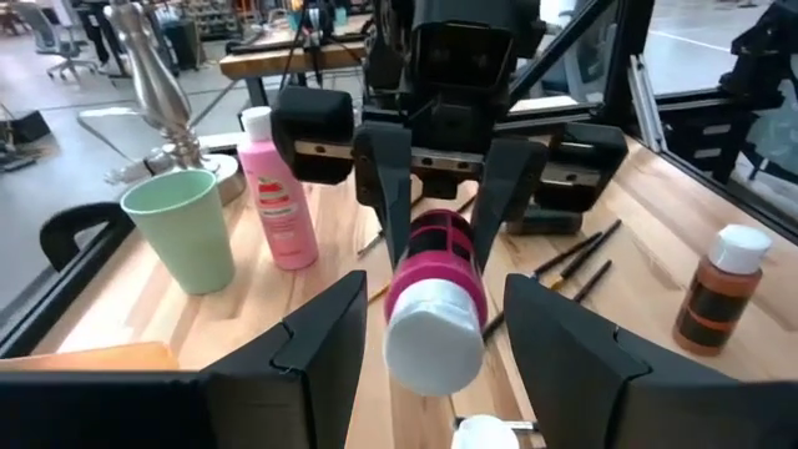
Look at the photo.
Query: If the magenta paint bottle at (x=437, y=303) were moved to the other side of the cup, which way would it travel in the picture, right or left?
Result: left
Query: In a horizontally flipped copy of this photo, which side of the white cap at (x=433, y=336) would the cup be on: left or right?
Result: right
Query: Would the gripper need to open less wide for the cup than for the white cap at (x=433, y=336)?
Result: no
